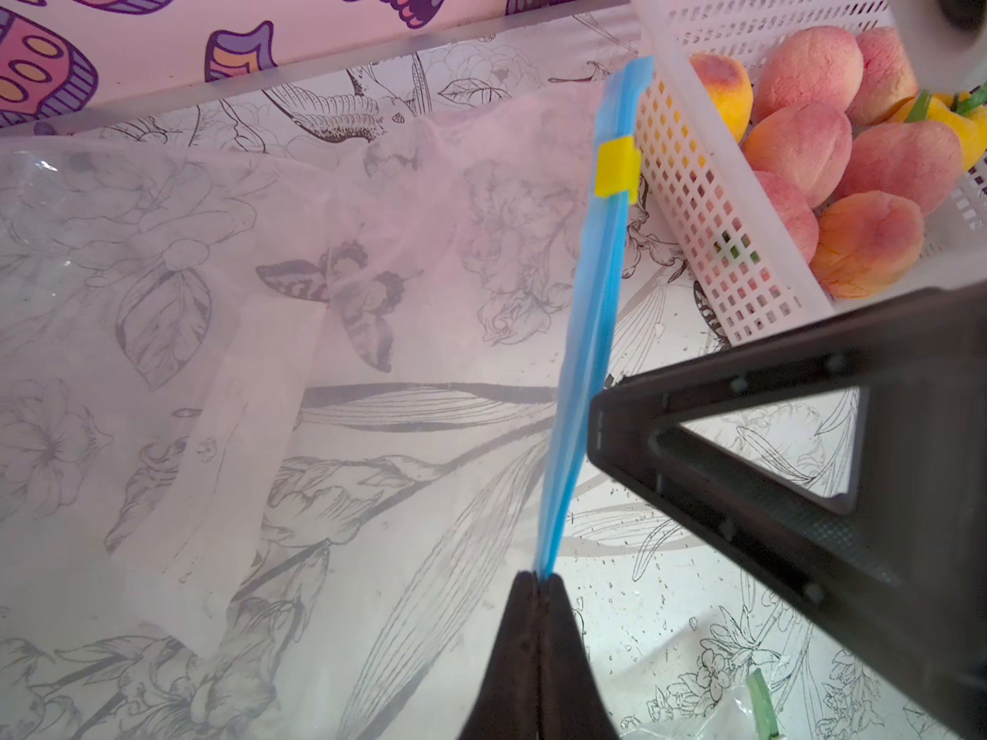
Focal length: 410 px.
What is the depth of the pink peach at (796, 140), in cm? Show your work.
Actual size ≈ 6.3 cm
Edges: (765, 119), (844, 171)
Size in pixels = sqrt((844 - 765)^2 + (171 - 119)^2) = 95 px
Distance from the camera = focal length * actual size / size in pixels = 410 * 6.3 / 95 = 27.2 cm
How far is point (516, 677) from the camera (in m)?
0.065
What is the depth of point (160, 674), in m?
0.190
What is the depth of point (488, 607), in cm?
22.6
